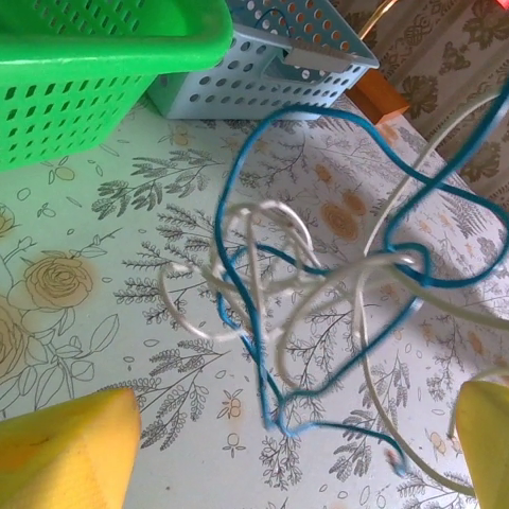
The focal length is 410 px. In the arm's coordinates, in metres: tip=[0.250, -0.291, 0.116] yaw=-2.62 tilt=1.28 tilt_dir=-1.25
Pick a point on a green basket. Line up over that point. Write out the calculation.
Green basket: pixel (47, 73)
Going straight down, the gripper lands at: (150, 502)
Offset right in the picture ~ -0.082 m
Offset up in the picture ~ 0.077 m
Picture right, in the arm's axes = (cos(yaw), sin(yaw)) = (cos(-2.62), sin(-2.62)) = (-0.867, -0.498)
Picture up, in the arm's axes = (-sin(yaw), cos(yaw)) = (0.498, -0.867)
Move = offset right * picture right + offset up * picture up = -0.082 * (-0.867, -0.498) + 0.077 * (0.498, -0.867) = (0.109, -0.026) m
New position = tip + move = (0.250, -0.291) + (0.109, -0.026) = (0.359, -0.317) m
Length of the move = sqrt(0.109**2 + (-0.026)**2) = 0.112 m
Already lined up (within 0.02 m)? 0.112 >= 0.02, so no
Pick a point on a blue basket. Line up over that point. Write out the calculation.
Blue basket: pixel (294, 53)
Going straight down, the gripper lands at: (150, 502)
Offset right in the picture ~ 0.010 m
Offset up in the picture ~ 0.249 m
Picture right, in the arm's axes = (cos(yaw), sin(yaw)) = (cos(-2.62), sin(-2.62)) = (-0.867, -0.498)
Picture up, in the arm's axes = (-sin(yaw), cos(yaw)) = (0.498, -0.867)
Move = offset right * picture right + offset up * picture up = 0.010 * (-0.867, -0.498) + 0.249 * (0.498, -0.867) = (0.115, -0.221) m
New position = tip + move = (0.250, -0.291) + (0.115, -0.221) = (0.365, -0.512) m
Length of the move = sqrt(0.115**2 + (-0.221)**2) = 0.249 m
Already lined up (within 0.02 m)? 0.249 >= 0.02, so no
